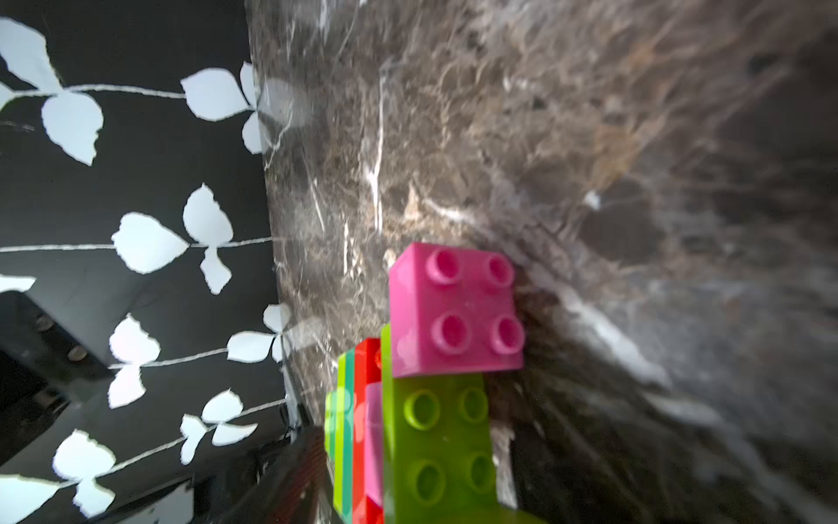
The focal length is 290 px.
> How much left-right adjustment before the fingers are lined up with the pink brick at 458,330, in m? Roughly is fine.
right 0.01
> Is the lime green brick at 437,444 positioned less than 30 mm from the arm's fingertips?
yes
